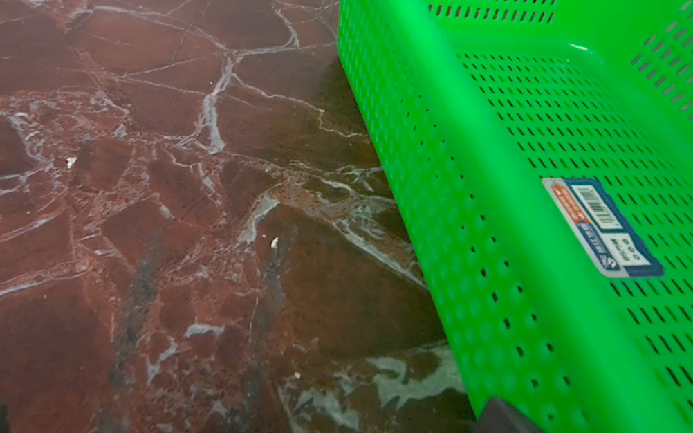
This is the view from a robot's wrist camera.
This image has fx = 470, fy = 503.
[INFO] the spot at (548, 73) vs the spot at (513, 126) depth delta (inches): 1.9
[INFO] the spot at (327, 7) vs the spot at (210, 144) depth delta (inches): 4.2
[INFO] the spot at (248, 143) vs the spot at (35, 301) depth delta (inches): 3.0
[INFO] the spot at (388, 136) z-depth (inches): 8.7
